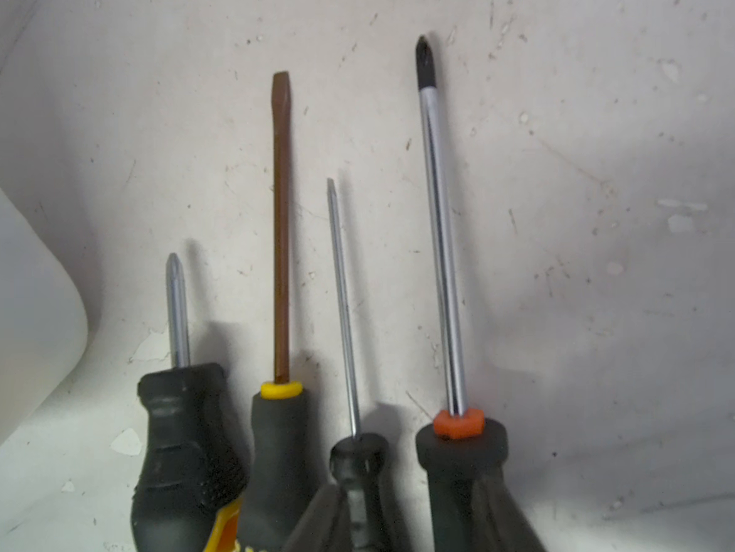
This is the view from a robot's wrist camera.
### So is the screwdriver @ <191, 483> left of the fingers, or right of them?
Looks like left.

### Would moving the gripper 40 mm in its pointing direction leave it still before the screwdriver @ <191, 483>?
no

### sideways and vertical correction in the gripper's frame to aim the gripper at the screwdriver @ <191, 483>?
Move the gripper 70 mm left and 29 mm down.

